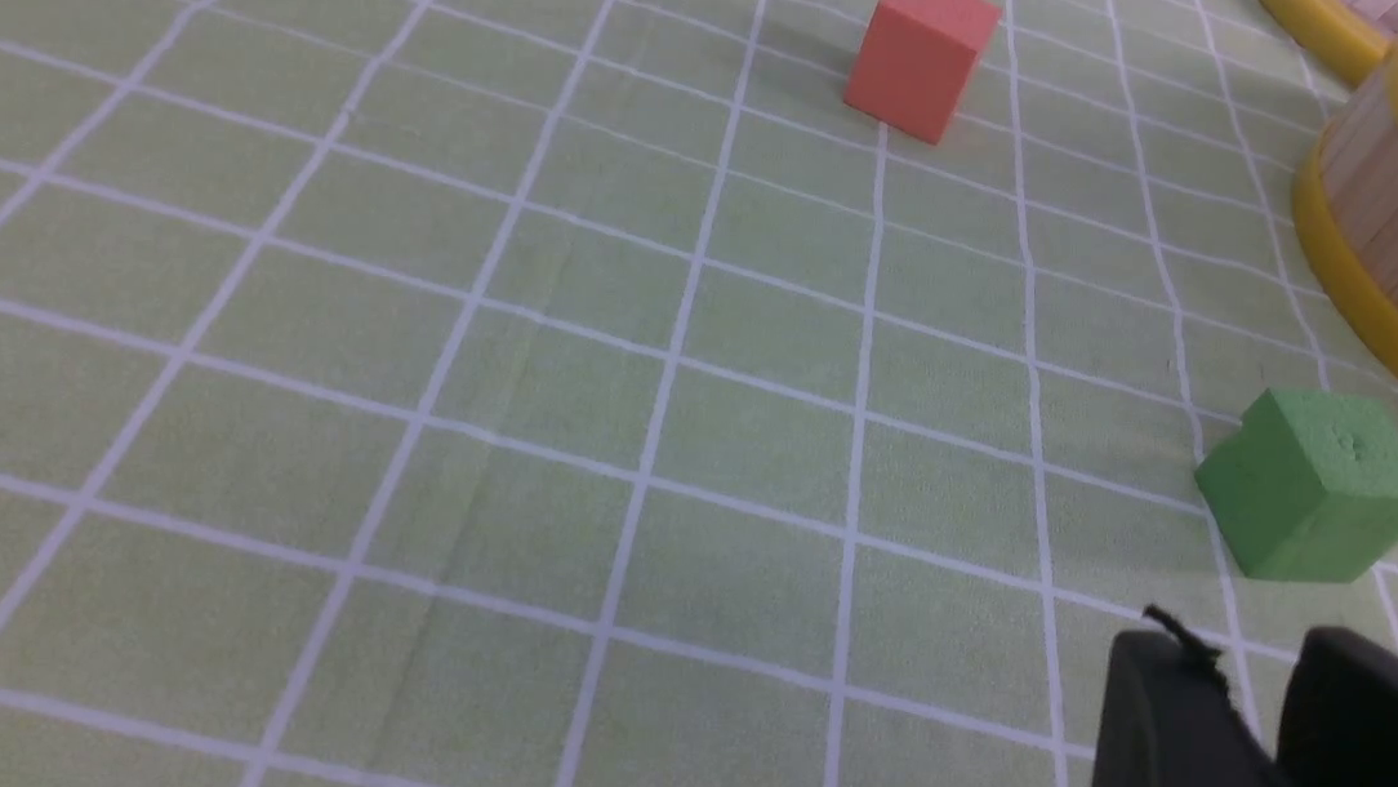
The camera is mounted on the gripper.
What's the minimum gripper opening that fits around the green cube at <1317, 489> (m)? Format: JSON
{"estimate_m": 0.049}
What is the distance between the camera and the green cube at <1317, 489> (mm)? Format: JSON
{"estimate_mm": 270}
